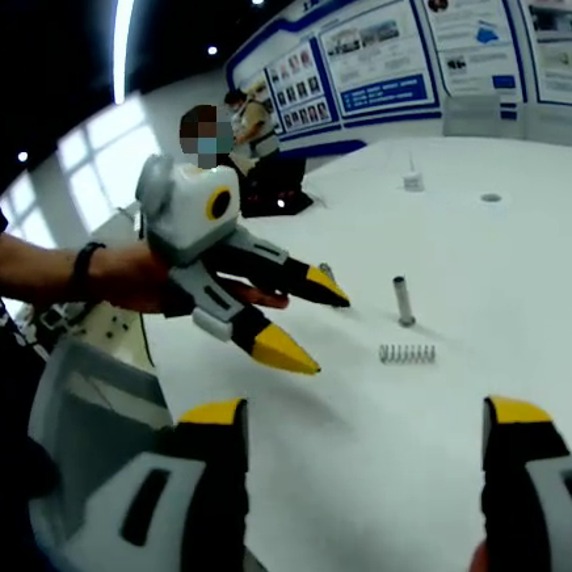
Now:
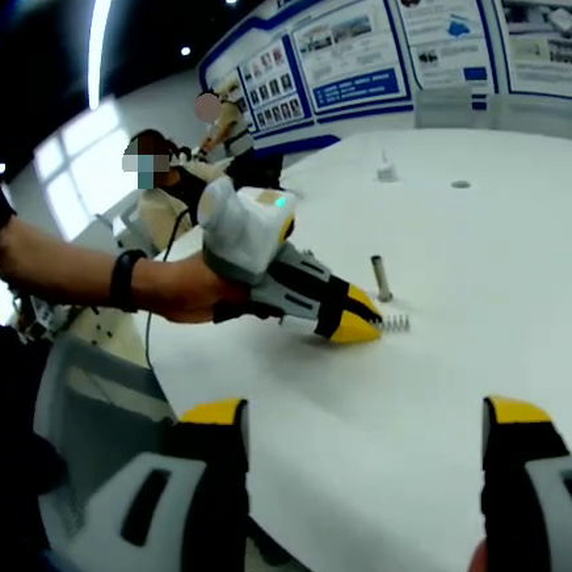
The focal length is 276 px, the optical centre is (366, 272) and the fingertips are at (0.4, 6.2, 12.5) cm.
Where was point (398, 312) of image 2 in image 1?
[423, 342]
